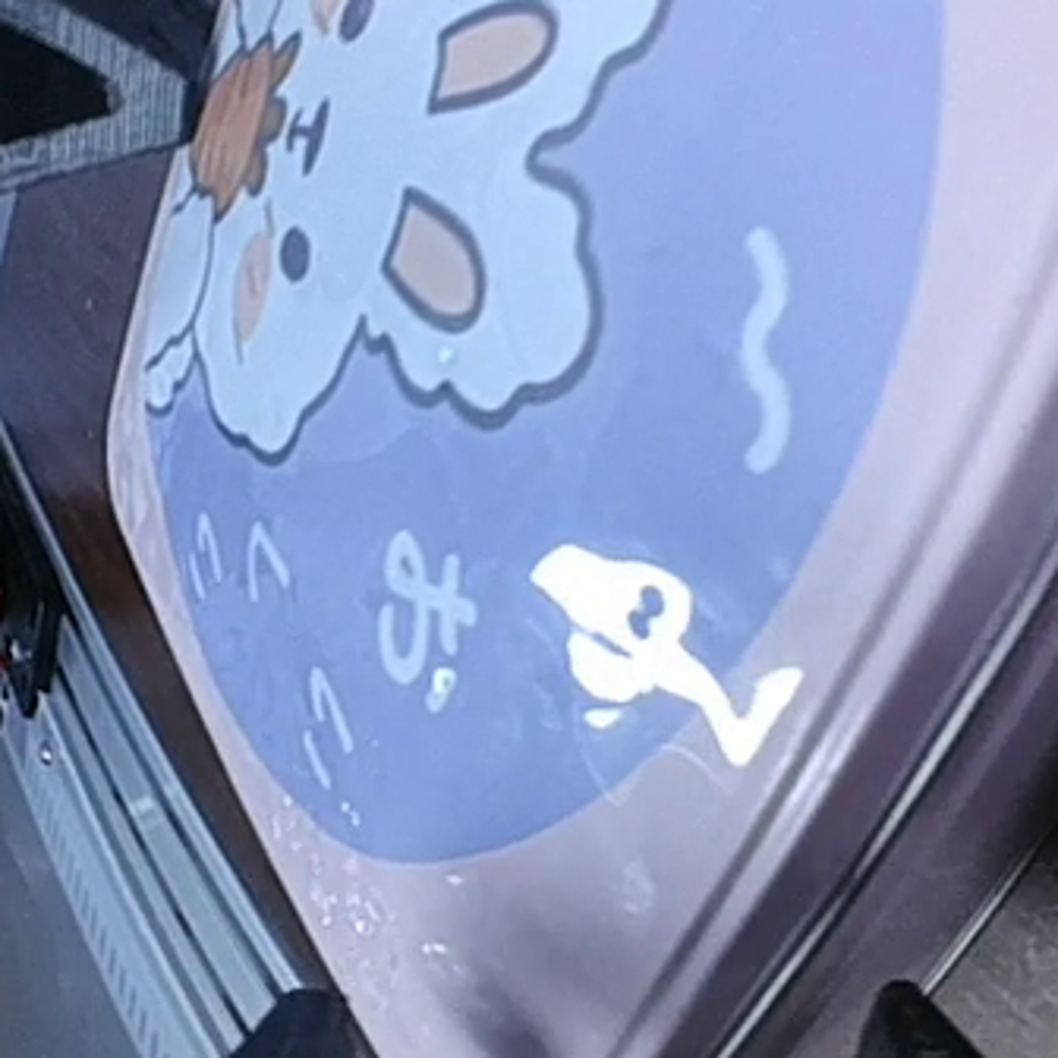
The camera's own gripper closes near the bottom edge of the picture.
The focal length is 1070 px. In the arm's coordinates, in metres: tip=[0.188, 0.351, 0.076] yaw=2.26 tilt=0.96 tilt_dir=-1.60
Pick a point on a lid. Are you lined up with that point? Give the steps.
Lid: at (647, 247)
Where the gripper would land, going straight down: (599, 1041)
Error right in the picture ≈ 0.016 m
Error up in the picture ≈ 0.071 m
Picture right, in the arm's axes = (cos(yaw), sin(yaw)) = (cos(2.26), sin(2.26)) = (-0.636, 0.772)
Picture up, in the arm's axes = (-sin(yaw), cos(yaw)) = (-0.772, -0.636)
Move = error right · picture right + error up · picture up = 0.016 · (-0.636, 0.772) + 0.071 · (-0.772, -0.636) = (-0.065, -0.033) m
New position = tip + move = (0.188, 0.351) + (-0.065, -0.033) = (0.123, 0.318) m
Length of the move = √((-0.065)² + (-0.033)²) = 0.073 m
Lined up (within 0.02 m)? 0.073 ≥ 0.02, so no
